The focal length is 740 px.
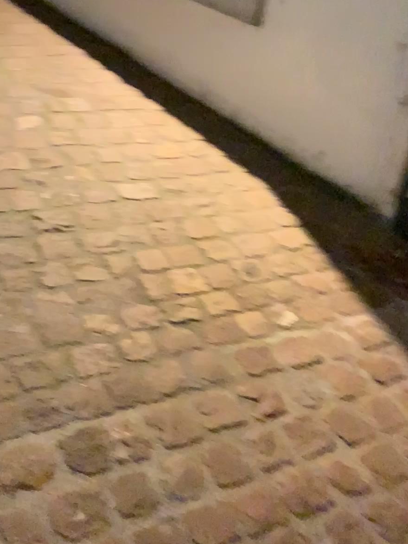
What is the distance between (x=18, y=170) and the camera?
2241mm

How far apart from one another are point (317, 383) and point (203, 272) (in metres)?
0.47

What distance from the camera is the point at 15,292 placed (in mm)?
1810

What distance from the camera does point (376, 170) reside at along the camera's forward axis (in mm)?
2302

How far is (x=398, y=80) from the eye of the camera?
2135 millimetres

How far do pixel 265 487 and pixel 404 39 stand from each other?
1.33m

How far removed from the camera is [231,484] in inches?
57.8

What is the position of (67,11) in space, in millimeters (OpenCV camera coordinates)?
(-578, -1105, 3135)

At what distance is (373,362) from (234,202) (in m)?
0.75

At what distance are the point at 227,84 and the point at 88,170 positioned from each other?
0.65m

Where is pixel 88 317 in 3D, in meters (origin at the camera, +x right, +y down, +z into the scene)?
(-0.28, 0.11, 1.79)

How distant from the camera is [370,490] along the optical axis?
1501 millimetres

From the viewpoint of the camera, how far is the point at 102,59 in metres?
2.97

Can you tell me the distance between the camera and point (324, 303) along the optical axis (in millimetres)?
1994

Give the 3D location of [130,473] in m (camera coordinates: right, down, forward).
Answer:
(-0.14, 0.39, 1.45)

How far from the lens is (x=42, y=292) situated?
1.83 metres

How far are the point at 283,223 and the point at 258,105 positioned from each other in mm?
517

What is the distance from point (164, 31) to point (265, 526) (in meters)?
1.97
